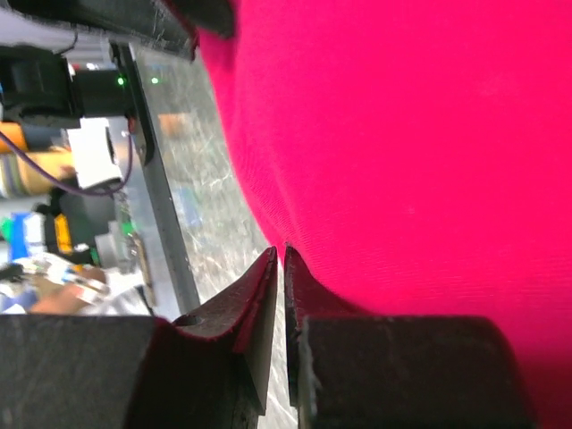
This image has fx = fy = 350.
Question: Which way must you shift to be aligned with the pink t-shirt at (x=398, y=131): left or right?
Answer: Right

